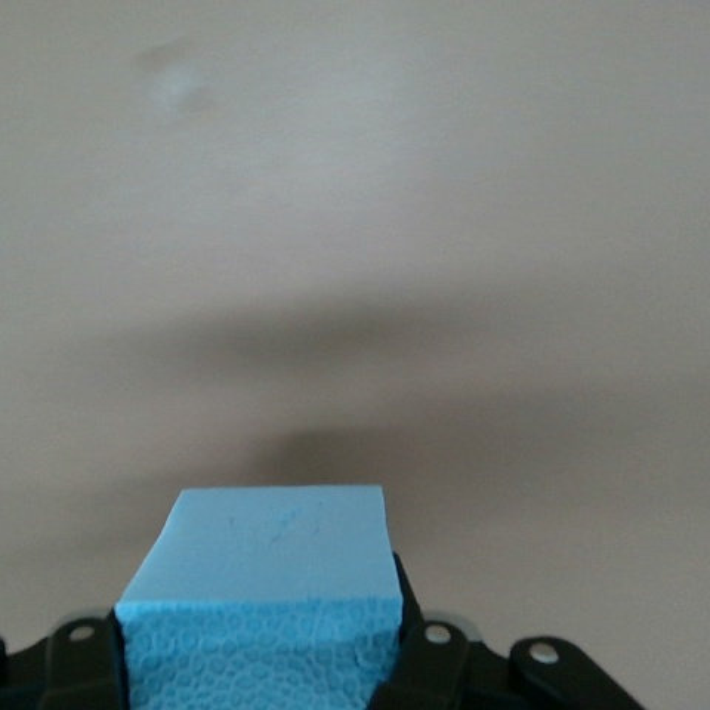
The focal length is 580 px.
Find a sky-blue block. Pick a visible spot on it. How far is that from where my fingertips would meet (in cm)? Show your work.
Where the fingertips would meet: pixel (276, 578), depth: about 16.4 cm
Sky-blue block: pixel (264, 602), depth: about 11.3 cm
Ahead = object depth - fingertip depth = 11.3 - 16.4 = -5.1 cm
Right of the fingertips: about 0.1 cm
Down from the fingertips: about -1.4 cm
Distance = sqrt(ahead^2 + right^2 + down^2) = sqrt((-5.1)^2 + 0.1^2 + (-1.4)^2) = 5.3 cm
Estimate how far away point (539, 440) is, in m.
0.257
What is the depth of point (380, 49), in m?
0.221
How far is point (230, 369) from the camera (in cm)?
25.1
